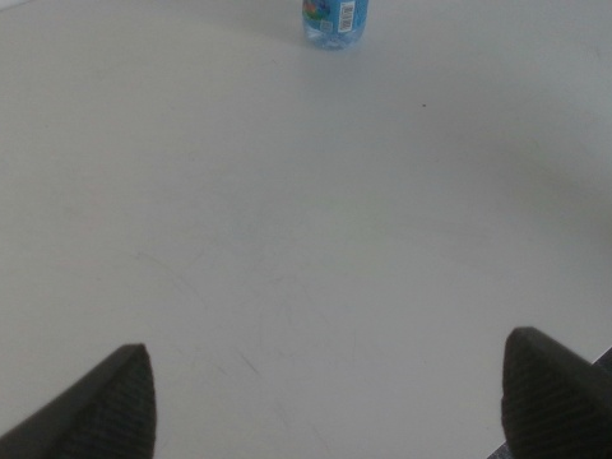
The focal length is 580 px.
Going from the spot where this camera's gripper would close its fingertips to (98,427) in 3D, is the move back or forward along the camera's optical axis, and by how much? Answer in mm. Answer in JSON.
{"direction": "back", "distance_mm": 28}

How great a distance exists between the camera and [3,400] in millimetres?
373

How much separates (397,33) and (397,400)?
384 millimetres

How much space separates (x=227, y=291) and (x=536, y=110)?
33.3 centimetres

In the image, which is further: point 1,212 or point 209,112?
point 209,112

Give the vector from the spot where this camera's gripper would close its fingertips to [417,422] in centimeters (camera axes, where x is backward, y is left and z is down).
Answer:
(-25.0, -6.5, 9.5)

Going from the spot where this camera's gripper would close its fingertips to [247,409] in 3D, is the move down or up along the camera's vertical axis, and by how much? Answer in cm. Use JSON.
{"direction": "down", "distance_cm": 8.7}

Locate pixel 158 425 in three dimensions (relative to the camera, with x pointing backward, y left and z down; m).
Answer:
(-0.364, 0.092, 0.123)

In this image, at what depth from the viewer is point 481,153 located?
502 mm

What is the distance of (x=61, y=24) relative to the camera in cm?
58.7

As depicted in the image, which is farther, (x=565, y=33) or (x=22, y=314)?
(x=565, y=33)

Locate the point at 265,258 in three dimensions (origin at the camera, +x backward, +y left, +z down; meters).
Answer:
(-0.437, 0.030, 0.022)

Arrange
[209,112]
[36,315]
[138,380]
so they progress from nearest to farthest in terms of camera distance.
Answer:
[138,380], [36,315], [209,112]

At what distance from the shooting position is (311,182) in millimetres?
479

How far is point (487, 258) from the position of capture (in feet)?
1.444

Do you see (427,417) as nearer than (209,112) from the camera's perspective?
Yes

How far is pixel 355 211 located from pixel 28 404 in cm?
26.6

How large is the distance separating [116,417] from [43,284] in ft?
1.179

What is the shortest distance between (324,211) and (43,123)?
10.16 inches

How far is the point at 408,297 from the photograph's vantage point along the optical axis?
1.376 feet

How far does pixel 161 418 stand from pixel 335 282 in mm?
151

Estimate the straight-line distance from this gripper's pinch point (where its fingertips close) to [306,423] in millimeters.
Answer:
266

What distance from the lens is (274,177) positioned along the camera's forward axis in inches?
18.98

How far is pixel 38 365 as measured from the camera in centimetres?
38.7

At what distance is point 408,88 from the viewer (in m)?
0.548

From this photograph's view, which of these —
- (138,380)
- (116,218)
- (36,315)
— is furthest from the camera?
(116,218)

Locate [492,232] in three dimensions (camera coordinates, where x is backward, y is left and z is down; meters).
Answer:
(-0.454, -0.148, 0.003)
